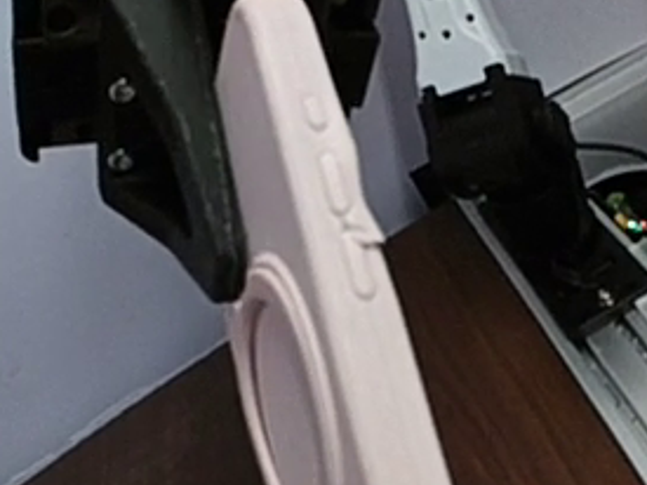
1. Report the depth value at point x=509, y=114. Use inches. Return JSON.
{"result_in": 18.5}
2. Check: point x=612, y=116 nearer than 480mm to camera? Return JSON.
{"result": false}
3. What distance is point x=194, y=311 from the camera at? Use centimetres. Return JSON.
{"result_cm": 80.1}
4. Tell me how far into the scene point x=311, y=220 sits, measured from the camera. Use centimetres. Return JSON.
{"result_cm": 12.2}
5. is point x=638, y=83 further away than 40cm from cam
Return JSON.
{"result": true}
